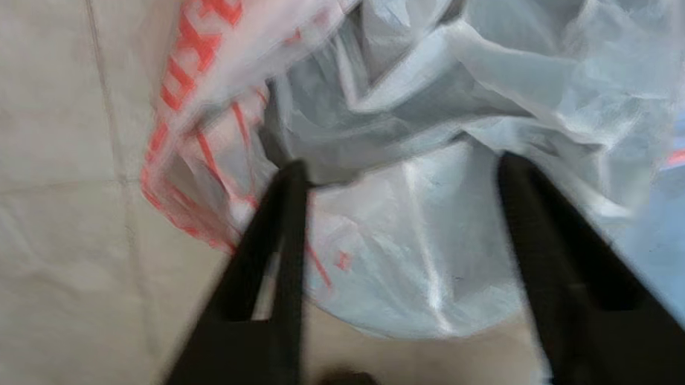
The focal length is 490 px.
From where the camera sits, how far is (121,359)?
492 millimetres

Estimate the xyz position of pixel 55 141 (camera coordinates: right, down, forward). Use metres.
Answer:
(-0.239, -0.043, 0.416)

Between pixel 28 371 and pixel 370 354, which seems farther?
pixel 370 354

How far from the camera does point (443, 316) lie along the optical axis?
22.7 centimetres

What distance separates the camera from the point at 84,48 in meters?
0.40

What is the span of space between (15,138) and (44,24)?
95mm

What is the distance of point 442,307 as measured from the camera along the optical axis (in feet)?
0.74

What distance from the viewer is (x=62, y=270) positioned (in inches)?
17.65

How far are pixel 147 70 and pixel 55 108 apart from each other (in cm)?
7.9

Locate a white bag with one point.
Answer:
[483, 68]

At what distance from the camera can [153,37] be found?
1.374 ft

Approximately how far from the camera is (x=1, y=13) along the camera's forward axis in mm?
380

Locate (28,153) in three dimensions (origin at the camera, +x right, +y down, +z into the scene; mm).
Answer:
(-259, -32, 412)

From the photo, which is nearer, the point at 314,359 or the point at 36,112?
the point at 36,112

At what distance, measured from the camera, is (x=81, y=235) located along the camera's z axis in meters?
0.44

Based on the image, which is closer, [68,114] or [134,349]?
[68,114]

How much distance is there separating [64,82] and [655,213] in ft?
2.36

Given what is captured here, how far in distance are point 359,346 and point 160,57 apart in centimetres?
39.4
